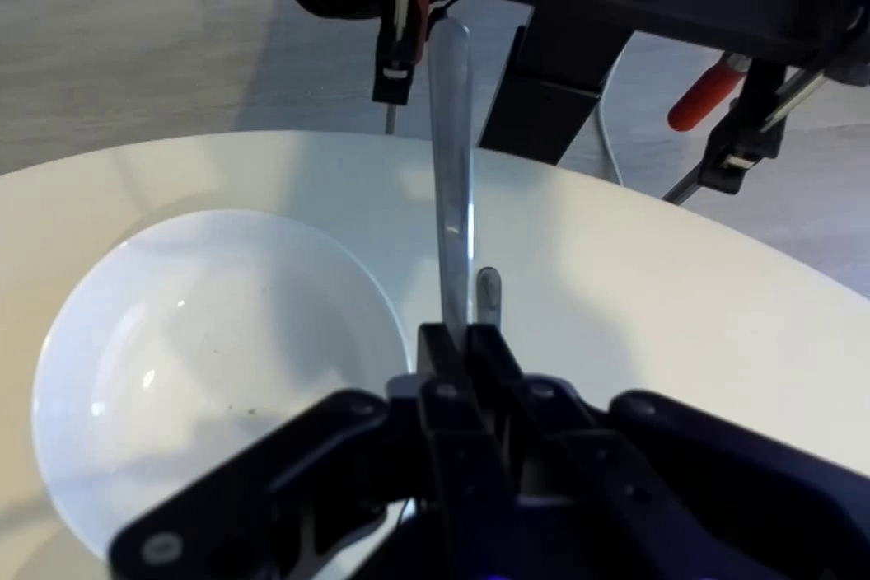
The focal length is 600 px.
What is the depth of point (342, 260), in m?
0.296
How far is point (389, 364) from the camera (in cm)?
29.8
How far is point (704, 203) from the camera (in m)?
1.143
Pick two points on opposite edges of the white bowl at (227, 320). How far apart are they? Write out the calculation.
Physical size ≈ 17.2 cm
Edge pixels: (34, 446), (353, 257)
Apparent size = √((353 − 34)² + (446 − 257)²) = 371 px
